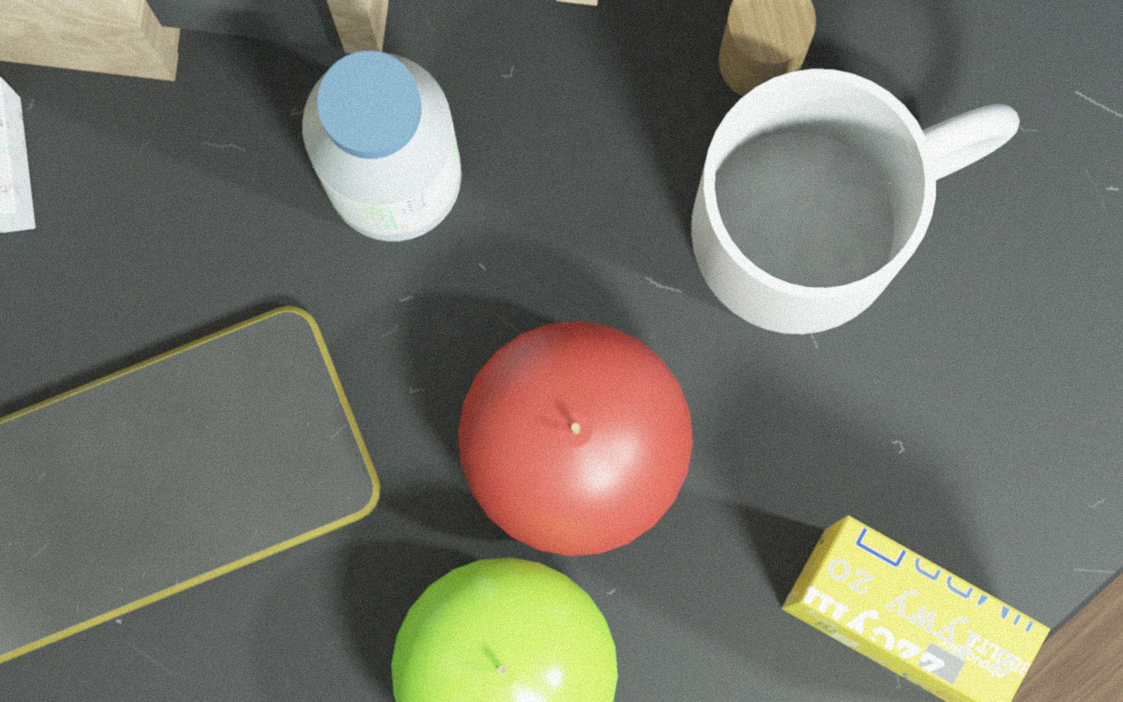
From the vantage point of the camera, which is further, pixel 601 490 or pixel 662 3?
pixel 662 3

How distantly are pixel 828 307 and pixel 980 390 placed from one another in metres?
0.092

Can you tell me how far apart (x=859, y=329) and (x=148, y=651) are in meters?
0.258

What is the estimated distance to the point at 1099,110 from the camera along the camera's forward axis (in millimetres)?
1047

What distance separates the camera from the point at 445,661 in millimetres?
966

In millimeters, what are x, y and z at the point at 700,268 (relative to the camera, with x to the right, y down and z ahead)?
(46, -27, 1038)

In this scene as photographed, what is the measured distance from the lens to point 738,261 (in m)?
0.945

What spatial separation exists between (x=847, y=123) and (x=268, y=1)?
18.9 cm

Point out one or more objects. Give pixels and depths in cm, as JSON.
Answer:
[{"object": "mug", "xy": [823, 196], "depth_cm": 104.0}, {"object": "box", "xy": [913, 616], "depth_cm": 94.6}]

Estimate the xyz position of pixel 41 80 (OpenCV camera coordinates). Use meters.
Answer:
(-0.174, -0.091, 1.049)

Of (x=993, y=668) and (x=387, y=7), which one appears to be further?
(x=387, y=7)

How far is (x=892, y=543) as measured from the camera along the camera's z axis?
0.948m

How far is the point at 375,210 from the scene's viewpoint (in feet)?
3.196

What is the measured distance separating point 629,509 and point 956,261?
0.151m

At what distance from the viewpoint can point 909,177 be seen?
0.984m

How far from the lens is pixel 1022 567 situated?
3.384 feet

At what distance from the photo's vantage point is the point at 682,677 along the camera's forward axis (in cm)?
102.8
